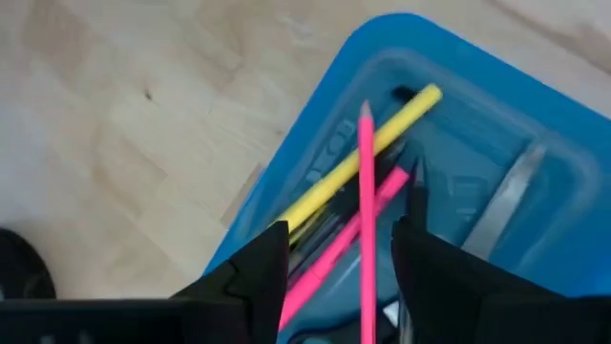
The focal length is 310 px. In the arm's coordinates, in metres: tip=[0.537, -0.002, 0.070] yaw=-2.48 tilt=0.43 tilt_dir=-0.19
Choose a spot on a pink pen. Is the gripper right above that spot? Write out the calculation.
Pink pen: at (310, 281)
Going straight down, the gripper lands at: (357, 210)
Error right in the picture ≈ -0.025 m
Error up in the picture ≈ -0.040 m
Picture right, in the arm's axes = (cos(yaw), sin(yaw)) = (cos(-2.48), sin(-2.48)) = (-0.789, -0.614)
Picture up, in the arm's axes = (-sin(yaw), cos(yaw)) = (0.614, -0.789)
Move = error right × picture right + error up × picture up = -0.025 × (-0.789, -0.614) + (-0.040) × (0.614, -0.789) = (-0.005, 0.047) m
New position = tip + move = (0.537, -0.002) + (-0.005, 0.047) = (0.532, 0.045) m
Length of the move = √((-0.005)² + 0.047²) = 0.047 m
Lined up (within 0.02 m)? 0.047 ≥ 0.02, so no
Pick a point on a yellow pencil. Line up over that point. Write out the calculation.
Yellow pencil: at (326, 187)
Going straight down, the gripper lands at: (357, 210)
Error right in the picture ≈ -0.016 m
Error up in the picture ≈ 0.011 m
Picture right, in the arm's axes = (cos(yaw), sin(yaw)) = (cos(-2.48), sin(-2.48)) = (-0.789, -0.614)
Picture up, in the arm's axes = (-sin(yaw), cos(yaw)) = (0.614, -0.789)
Move = error right × picture right + error up × picture up = -0.016 × (-0.789, -0.614) + 0.011 × (0.614, -0.789) = (0.019, 0.001) m
New position = tip + move = (0.537, -0.002) + (0.019, 0.001) = (0.556, -0.001) m
Length of the move = √(0.019² + 0.001²) = 0.019 m
Lined up to begin with (within 0.02 m)? 0.019 < 0.02, so yes
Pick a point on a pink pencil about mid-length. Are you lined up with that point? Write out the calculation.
Pink pencil about mid-length: at (368, 275)
Going straight down, the gripper lands at: (357, 210)
Error right in the picture ≈ 0.007 m
Error up in the picture ≈ -0.030 m
Picture right, in the arm's axes = (cos(yaw), sin(yaw)) = (cos(-2.48), sin(-2.48)) = (-0.789, -0.614)
Picture up, in the arm's axes = (-sin(yaw), cos(yaw)) = (0.614, -0.789)
Move = error right × picture right + error up × picture up = 0.007 × (-0.789, -0.614) + (-0.030) × (0.614, -0.789) = (-0.024, 0.019) m
New position = tip + move = (0.537, -0.002) + (-0.024, 0.019) = (0.513, 0.017) m
Length of the move = √((-0.024)² + 0.019²) = 0.031 m
Lined up (within 0.02 m)? 0.031 ≥ 0.02, so no
